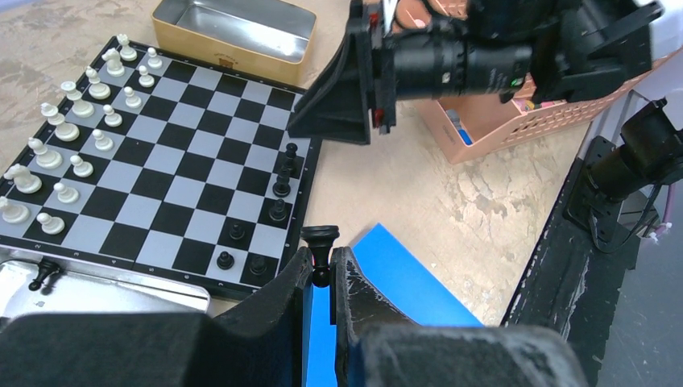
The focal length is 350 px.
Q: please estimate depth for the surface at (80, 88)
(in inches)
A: About 15.1 in
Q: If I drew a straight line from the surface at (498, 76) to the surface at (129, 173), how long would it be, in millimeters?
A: About 356 mm
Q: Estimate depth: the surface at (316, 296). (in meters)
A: About 0.092 m
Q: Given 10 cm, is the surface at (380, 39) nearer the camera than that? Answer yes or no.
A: No
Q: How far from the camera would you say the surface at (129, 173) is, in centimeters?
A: About 34.9 cm
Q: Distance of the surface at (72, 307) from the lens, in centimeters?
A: About 29.6 cm
